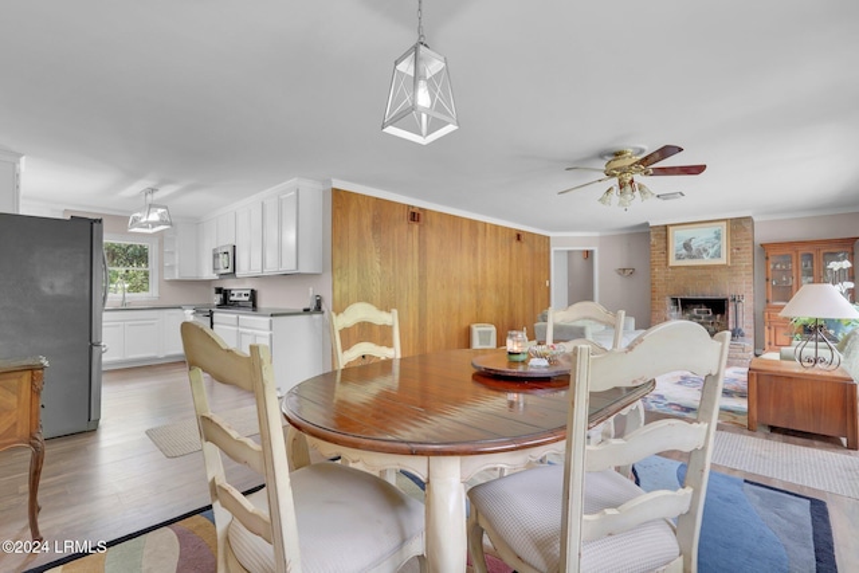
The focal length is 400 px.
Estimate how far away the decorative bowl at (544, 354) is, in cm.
180.0
